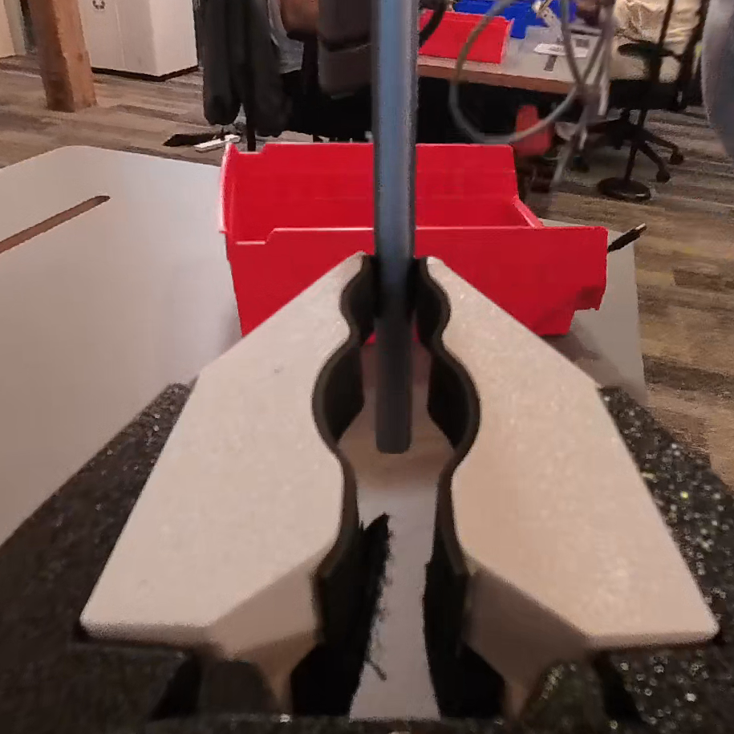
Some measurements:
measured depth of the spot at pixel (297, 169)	61cm.
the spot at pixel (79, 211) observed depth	71cm.
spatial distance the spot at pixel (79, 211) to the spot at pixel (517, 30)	210cm.
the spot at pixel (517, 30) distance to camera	228cm.
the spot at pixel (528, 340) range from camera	10cm.
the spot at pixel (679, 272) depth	226cm.
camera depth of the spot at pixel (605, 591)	7cm.
